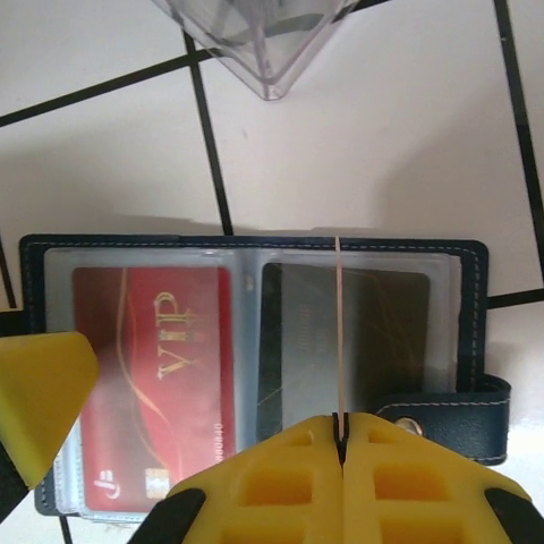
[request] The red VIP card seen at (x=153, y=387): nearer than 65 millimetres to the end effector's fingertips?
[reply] No
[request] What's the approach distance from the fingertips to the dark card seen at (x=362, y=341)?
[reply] 49 millimetres
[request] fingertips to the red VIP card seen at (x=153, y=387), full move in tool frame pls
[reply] 63 millimetres to the left / 29 millimetres down / 51 millimetres forward
